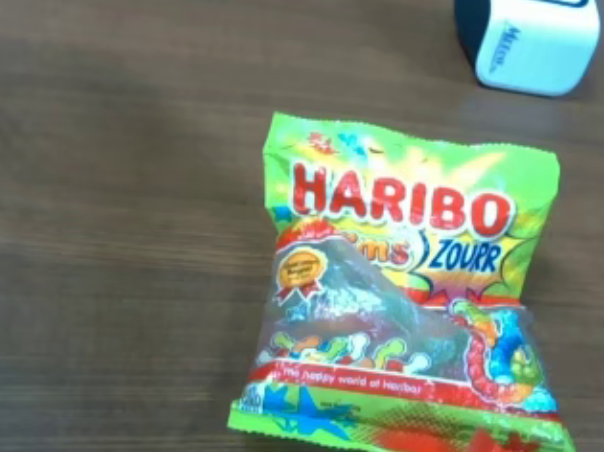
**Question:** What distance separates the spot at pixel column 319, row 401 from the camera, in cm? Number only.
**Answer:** 22.9

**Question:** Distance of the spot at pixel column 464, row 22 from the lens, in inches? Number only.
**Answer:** 20.0

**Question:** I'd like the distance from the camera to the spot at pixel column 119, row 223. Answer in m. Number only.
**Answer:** 0.307

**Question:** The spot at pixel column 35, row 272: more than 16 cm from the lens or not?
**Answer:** Yes

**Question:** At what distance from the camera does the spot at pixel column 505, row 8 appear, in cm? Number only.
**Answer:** 44.9

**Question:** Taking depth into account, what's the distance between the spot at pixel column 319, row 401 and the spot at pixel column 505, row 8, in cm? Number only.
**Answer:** 34.0

